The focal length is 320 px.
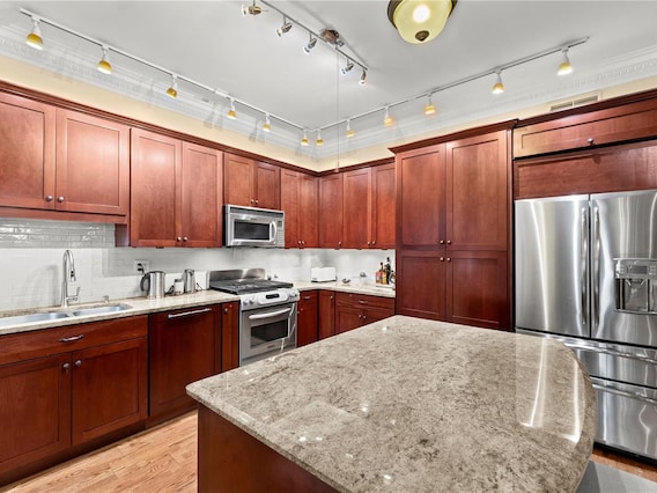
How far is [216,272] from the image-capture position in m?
3.58

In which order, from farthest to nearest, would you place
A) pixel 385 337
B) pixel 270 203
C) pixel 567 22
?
1. pixel 270 203
2. pixel 567 22
3. pixel 385 337

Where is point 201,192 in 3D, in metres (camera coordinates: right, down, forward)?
(-1.27, -0.54, 3.16)

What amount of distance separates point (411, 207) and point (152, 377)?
275 centimetres

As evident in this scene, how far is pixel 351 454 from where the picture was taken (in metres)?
0.70

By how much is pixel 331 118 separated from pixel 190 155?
1719 millimetres

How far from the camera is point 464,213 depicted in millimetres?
2919

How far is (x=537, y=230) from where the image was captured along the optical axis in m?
2.57

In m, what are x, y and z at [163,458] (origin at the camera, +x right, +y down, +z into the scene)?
(-1.14, 1.46, 2.17)

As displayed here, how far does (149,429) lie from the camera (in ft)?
8.19

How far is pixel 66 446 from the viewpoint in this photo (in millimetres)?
2051

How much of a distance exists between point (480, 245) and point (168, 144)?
9.70ft

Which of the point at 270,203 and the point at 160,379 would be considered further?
the point at 270,203

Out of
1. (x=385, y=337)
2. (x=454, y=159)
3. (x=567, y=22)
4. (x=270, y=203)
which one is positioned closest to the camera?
(x=385, y=337)

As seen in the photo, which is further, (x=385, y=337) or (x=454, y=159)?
(x=454, y=159)

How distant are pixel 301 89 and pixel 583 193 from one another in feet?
8.43

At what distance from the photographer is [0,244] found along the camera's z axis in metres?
2.26

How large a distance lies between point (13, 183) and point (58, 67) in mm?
1098

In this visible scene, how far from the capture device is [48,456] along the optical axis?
199 cm

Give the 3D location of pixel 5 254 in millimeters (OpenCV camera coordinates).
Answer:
(-2352, 55, 2269)

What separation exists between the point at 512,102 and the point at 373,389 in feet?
11.1

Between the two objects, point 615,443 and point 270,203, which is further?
point 270,203

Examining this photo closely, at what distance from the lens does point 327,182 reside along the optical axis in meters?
4.38
